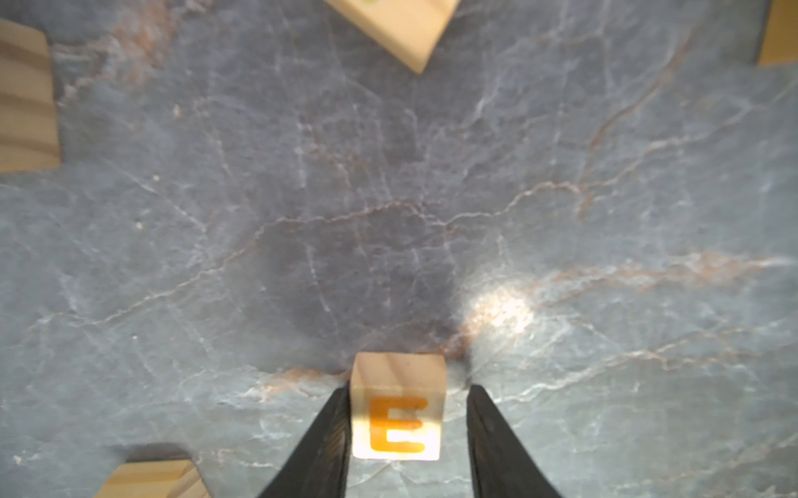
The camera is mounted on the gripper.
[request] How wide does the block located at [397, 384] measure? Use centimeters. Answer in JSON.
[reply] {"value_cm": 2.8}
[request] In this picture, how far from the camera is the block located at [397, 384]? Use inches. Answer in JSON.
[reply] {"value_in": 3.4}
